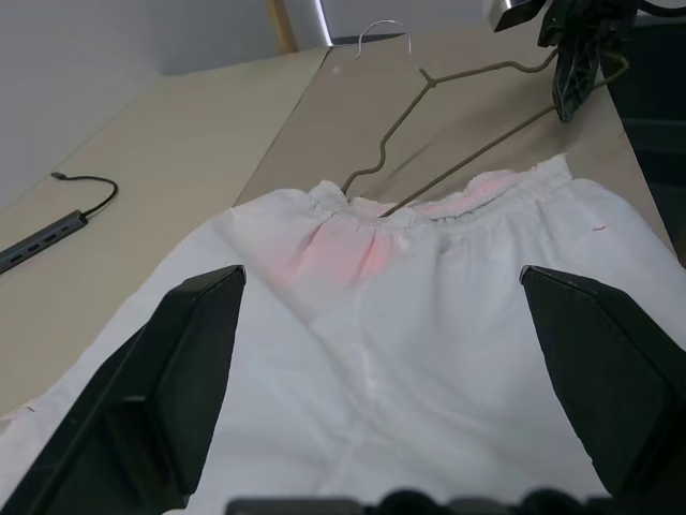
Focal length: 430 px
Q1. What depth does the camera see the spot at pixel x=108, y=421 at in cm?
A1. Approximately 5.9 cm.

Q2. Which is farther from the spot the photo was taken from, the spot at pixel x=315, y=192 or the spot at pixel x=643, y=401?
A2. The spot at pixel x=315, y=192.

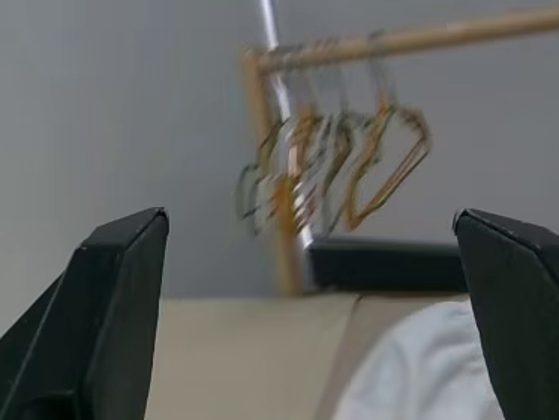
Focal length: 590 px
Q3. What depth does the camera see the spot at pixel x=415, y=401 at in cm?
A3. Approximately 58.1 cm.

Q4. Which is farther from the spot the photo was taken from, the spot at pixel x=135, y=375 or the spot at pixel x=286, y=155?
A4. The spot at pixel x=286, y=155.

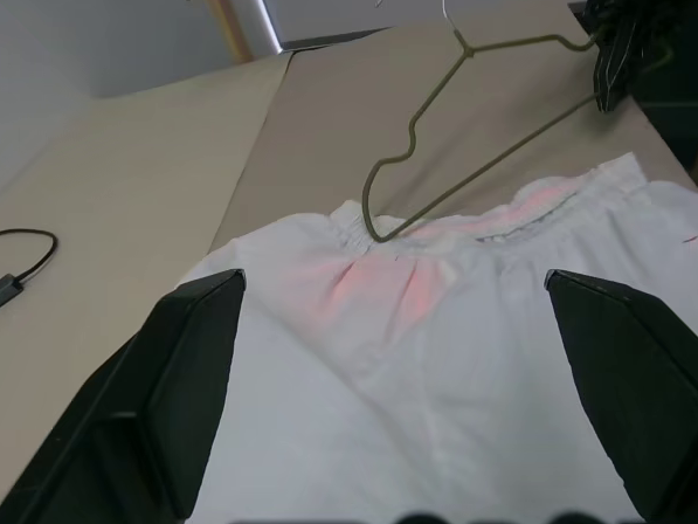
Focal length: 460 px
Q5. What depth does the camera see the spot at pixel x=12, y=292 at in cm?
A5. Approximately 48.6 cm.

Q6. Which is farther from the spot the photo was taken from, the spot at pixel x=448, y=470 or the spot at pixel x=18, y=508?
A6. The spot at pixel x=448, y=470.

